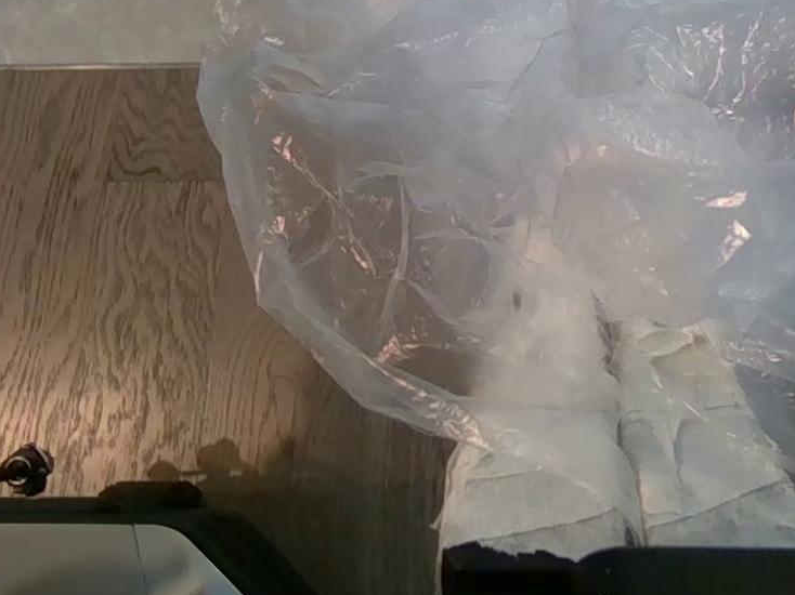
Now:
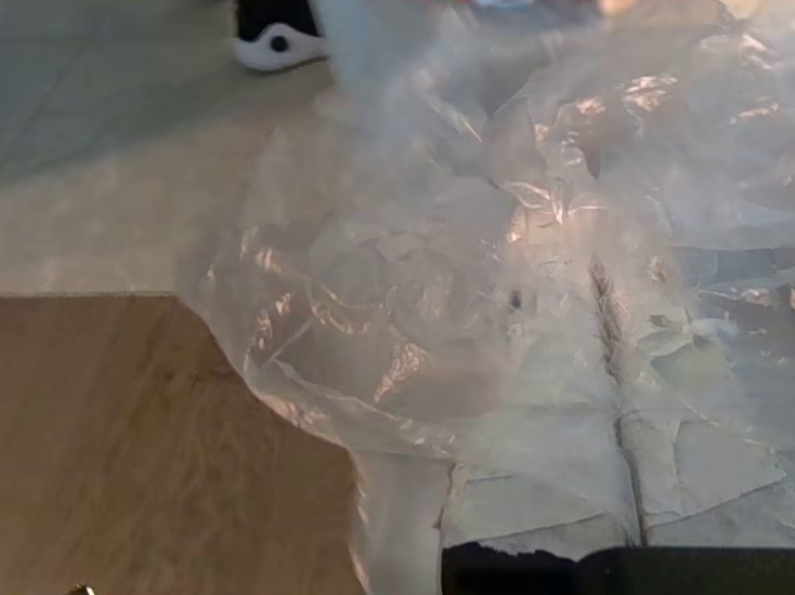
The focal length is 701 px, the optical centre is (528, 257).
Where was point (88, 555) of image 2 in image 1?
[21, 377]
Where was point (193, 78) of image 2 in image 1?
out of view
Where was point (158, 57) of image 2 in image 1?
out of view
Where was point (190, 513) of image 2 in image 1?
[123, 333]
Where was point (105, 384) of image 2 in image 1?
[1, 184]
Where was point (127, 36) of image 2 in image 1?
out of view
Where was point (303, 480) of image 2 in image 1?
[244, 297]
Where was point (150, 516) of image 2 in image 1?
[80, 337]
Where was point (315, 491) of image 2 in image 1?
[258, 310]
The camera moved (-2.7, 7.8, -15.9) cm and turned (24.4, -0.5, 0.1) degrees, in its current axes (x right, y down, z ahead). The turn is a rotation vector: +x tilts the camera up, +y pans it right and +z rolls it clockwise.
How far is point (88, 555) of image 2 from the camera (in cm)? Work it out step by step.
Same point in image 1: (21, 377)
Lens distortion: small
Corrected for the turn = (21, 377) rotated by (-24.4, 0.5, -0.1) degrees = (-64, 731)
Parallax in y = 731 - 555 = 176 px
Pixels from centre = 731 - 257 = 474 px
Depth = (focal length · move down - pixels from centre · move ahead) / parallax = (701 · 7.8 - 474 · (-15.9)) / 176 = (5467.8 - (-7536.6)) / 176 = 13004.4 / 176 = 73.9 cm
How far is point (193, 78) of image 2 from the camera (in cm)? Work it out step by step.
Same point in image 1: out of view, so can't triangulate
Depth by eye ≈ 126.7 cm
